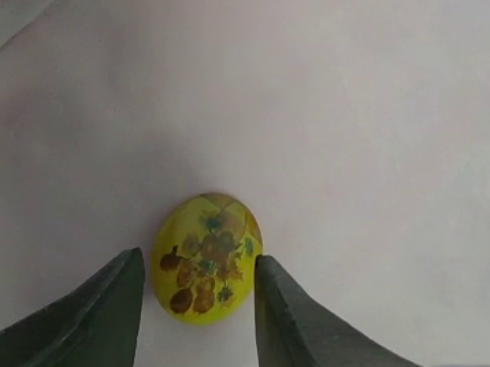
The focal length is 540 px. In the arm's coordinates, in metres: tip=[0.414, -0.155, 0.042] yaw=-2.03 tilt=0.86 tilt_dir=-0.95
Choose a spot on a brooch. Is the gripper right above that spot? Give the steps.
Brooch: pixel (210, 256)
Going straight down, the gripper lands at: (172, 250)
Gap right in the picture ≈ 0.011 m
Gap up in the picture ≈ -0.002 m
Picture right, in the arm's axes = (cos(yaw), sin(yaw)) = (cos(-2.03), sin(-2.03)) = (-0.443, -0.896)
Picture up, in the arm's axes = (-sin(yaw), cos(yaw)) = (0.896, -0.443)
Move = gap right × picture right + gap up × picture up = 0.011 × (-0.443, -0.896) + (-0.002) × (0.896, -0.443) = (-0.007, -0.009) m
Goal = tip + move = (0.414, -0.155) + (-0.007, -0.009) = (0.407, -0.164) m
Distance to move = √((-0.007)² + (-0.009)²) = 0.011 m
Lined up (within 0.02 m)? 0.011 < 0.02, so yes
